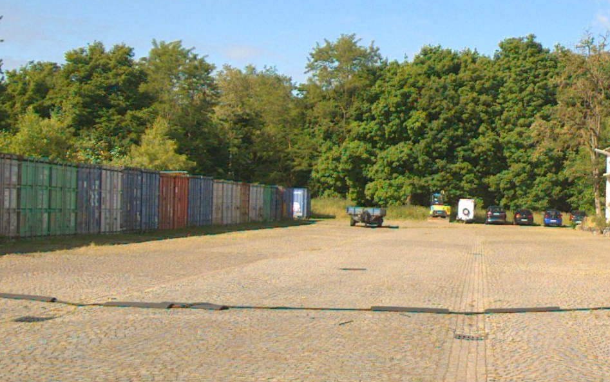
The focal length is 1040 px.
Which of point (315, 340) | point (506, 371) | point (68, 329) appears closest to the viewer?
point (506, 371)

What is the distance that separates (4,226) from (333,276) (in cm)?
1299

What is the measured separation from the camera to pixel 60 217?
1436 inches

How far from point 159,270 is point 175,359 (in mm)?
13946

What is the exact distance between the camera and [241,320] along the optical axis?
46.5ft

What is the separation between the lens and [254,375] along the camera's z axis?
9.59 m

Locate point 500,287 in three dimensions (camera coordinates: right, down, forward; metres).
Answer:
(3.90, 1.84, 20.50)

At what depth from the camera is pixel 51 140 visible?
49056 millimetres

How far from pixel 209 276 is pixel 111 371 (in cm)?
1393

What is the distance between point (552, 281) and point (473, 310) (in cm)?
582

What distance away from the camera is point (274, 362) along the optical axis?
10.4 m

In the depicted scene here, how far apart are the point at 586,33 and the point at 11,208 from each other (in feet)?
179

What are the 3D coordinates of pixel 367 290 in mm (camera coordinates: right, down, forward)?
(1140, 1734, 18941)

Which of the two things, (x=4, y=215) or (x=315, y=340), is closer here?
(x=315, y=340)

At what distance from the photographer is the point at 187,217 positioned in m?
52.7

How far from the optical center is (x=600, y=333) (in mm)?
12952

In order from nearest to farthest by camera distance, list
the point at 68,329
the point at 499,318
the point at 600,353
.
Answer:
the point at 600,353
the point at 68,329
the point at 499,318

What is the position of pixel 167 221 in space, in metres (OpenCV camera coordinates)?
(-6.29, 1.32, 49.15)

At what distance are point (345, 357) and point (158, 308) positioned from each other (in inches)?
220

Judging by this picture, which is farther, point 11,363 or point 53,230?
point 53,230

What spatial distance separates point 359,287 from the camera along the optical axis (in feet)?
64.7

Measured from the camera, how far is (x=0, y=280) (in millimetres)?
20349

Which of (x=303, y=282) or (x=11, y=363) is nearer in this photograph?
(x=11, y=363)
